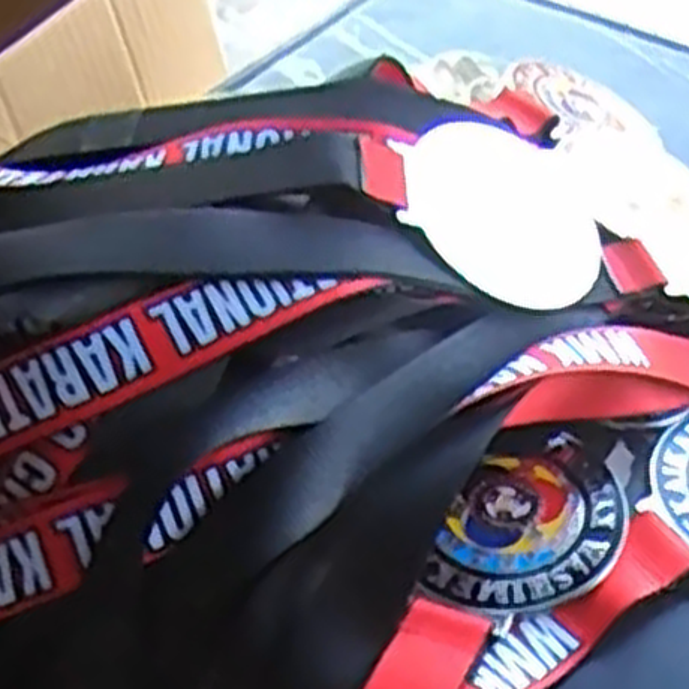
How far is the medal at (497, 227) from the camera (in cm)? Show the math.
Edges: (422, 135), (590, 291)
Real size ≈ 8.0 cm
Size in the image = sqrt((590 - 422)^2 + (291 - 135)^2) = 229 px
Focal length ≈ 1130 px
Distance = focal length * real size / size in the image = 1130 * 8.0 / 229 = 39.5 cm
